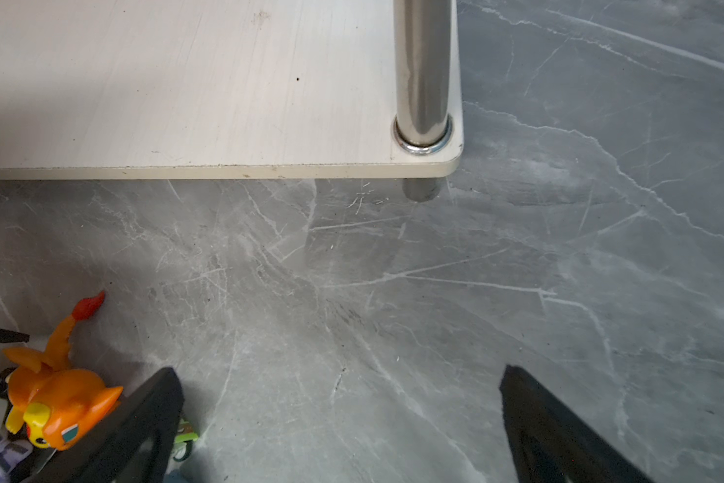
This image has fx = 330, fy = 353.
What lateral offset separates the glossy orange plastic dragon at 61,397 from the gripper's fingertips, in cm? 16.3 cm to the left
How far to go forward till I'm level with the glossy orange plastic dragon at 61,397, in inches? 2.3 in
